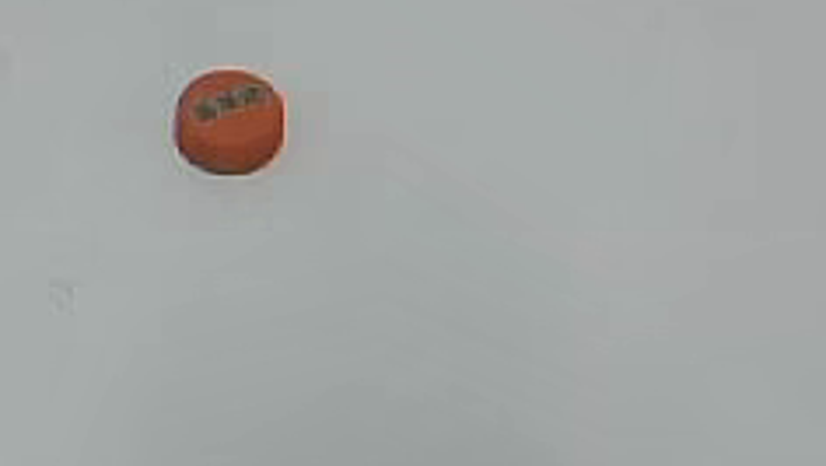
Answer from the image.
> Quick check: width of the orange cap at column 225, row 110?
a) 17.8 centimetres b) 2.9 centimetres c) 5.2 centimetres d) 9.7 centimetres
b) 2.9 centimetres
> I'd like the distance from the camera to the orange cap at column 225, row 110.
a) 14.8 centimetres b) 31.1 centimetres c) 21.5 centimetres d) 45.1 centimetres
d) 45.1 centimetres
